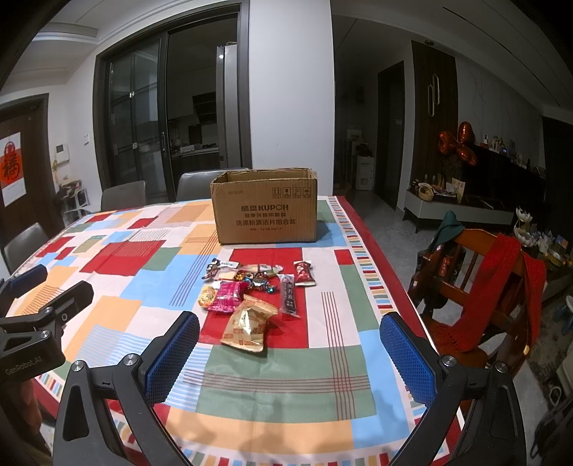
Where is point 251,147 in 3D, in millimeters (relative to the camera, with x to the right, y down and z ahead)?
(-272, -704, 1438)

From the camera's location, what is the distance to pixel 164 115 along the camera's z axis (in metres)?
1.33

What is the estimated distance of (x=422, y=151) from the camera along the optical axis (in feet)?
6.70

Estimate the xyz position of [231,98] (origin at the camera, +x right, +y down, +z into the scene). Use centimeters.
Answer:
(-44.3, -113.5, 136.5)

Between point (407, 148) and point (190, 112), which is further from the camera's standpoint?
point (190, 112)

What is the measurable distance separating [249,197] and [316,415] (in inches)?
16.14

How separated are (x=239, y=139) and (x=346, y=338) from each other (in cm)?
158.7

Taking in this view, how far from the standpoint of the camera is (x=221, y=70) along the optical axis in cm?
130.8

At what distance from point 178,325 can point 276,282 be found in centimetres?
30.6

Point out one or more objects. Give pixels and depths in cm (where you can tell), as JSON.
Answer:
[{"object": "brown cardboard box", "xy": [264, 207], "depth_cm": 46.9}, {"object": "red paper sign", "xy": [11, 167]}]

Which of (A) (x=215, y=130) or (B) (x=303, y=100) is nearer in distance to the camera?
(B) (x=303, y=100)

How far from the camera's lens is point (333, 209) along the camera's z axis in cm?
71.2

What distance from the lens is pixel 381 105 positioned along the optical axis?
2.67m

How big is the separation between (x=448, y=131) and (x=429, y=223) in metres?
1.18

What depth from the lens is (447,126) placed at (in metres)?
1.82

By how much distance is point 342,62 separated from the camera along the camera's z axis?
8.952ft

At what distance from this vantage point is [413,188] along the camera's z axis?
2151 mm

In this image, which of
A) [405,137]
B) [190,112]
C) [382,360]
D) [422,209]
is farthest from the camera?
[190,112]
